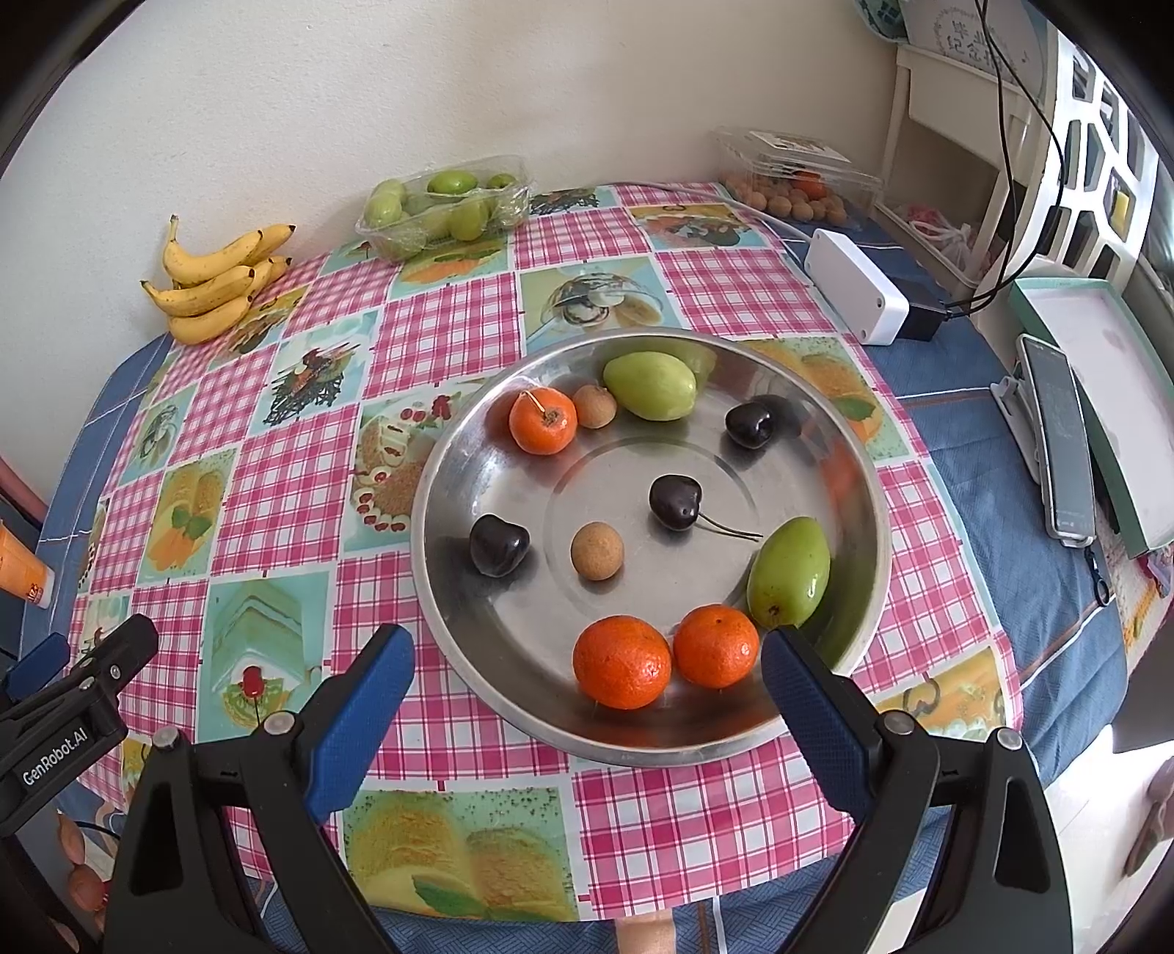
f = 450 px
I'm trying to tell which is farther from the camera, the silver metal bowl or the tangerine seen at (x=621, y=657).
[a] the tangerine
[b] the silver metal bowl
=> b
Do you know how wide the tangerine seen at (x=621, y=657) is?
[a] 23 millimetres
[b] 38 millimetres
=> b
